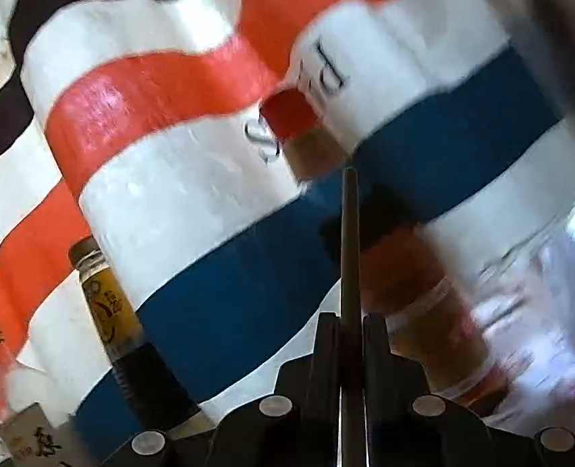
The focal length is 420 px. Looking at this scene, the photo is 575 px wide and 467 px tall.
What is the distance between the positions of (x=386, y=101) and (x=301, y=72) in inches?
2.57

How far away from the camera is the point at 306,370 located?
0.318 ft

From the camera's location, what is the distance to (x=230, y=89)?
0.297m

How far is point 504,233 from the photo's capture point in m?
0.218

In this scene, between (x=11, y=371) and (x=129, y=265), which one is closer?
(x=129, y=265)

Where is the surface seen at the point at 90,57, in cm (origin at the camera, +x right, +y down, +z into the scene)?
(-13.2, -11.1, 23.2)

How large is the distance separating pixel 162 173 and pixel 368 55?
0.137 m

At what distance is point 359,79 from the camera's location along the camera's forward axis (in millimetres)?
229

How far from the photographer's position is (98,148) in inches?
8.87

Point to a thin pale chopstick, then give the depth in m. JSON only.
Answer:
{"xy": [349, 235], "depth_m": 0.154}

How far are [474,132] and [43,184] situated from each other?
32.6 centimetres

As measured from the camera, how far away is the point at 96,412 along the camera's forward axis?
29.3 cm

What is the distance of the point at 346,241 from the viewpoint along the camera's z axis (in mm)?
152

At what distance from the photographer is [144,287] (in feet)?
0.733

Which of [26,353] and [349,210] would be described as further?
[26,353]

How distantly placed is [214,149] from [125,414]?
21.7cm

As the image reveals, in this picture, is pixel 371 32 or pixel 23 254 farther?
pixel 23 254

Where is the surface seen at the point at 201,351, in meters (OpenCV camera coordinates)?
(-0.048, 0.064, 0.217)

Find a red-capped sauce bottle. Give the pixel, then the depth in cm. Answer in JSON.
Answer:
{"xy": [405, 282], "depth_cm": 24.4}
